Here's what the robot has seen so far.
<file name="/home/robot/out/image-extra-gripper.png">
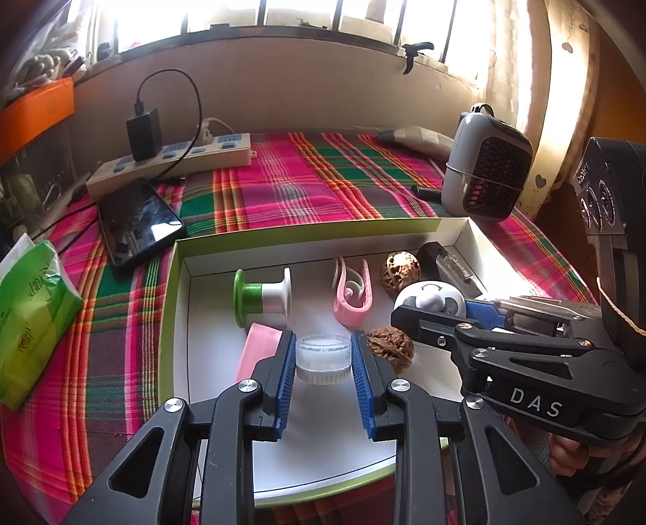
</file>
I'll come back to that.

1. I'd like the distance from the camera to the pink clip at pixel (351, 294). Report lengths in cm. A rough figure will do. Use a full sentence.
From the look of it, the pink clip at pixel (351, 294) is 15 centimeters from the camera.
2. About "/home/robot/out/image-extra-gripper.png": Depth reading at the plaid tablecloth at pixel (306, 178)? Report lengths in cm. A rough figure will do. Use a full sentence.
The plaid tablecloth at pixel (306, 178) is at a depth of 28 centimeters.
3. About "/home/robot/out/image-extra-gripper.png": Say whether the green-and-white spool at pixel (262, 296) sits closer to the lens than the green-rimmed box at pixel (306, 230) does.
Yes.
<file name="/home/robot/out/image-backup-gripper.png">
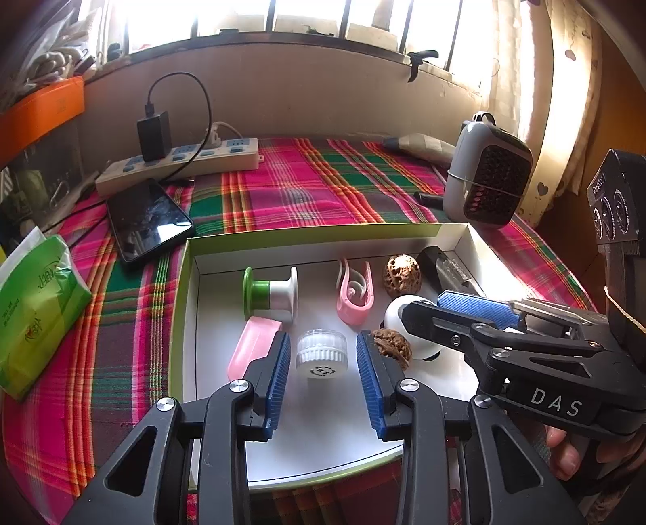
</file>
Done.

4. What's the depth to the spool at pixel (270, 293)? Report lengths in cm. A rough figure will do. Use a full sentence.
The image puts the spool at pixel (270, 293) at a depth of 14 centimeters.
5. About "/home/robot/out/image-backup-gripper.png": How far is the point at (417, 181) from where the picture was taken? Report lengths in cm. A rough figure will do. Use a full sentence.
Measured from the camera, the point at (417, 181) is 35 centimeters away.
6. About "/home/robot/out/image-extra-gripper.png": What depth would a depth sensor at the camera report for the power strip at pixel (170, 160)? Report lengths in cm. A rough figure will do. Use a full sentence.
Along the camera's viewing axis, the power strip at pixel (170, 160) is 25 centimeters out.
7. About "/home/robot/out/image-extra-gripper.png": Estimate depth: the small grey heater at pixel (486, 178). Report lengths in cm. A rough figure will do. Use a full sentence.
Relative to the camera, the small grey heater at pixel (486, 178) sits at a depth of 22 centimeters.
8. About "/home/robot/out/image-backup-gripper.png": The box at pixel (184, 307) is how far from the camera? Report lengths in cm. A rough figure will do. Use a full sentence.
The estimated depth of the box at pixel (184, 307) from the camera is 13 centimeters.
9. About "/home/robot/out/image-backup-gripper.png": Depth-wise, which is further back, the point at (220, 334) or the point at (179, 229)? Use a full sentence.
Measured from the camera, the farther of the point at (220, 334) and the point at (179, 229) is the point at (179, 229).
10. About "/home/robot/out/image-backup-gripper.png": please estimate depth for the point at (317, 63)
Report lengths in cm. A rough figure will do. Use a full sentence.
The estimated depth of the point at (317, 63) from the camera is 34 centimeters.
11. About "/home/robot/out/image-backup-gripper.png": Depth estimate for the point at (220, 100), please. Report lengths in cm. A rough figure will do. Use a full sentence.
In camera coordinates, the point at (220, 100) has a depth of 34 centimeters.
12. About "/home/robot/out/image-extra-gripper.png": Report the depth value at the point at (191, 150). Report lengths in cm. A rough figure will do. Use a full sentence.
The range from the camera to the point at (191, 150) is 27 centimeters.
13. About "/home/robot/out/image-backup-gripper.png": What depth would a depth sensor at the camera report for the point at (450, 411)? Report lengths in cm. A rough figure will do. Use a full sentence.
The camera depth at the point at (450, 411) is 7 centimeters.
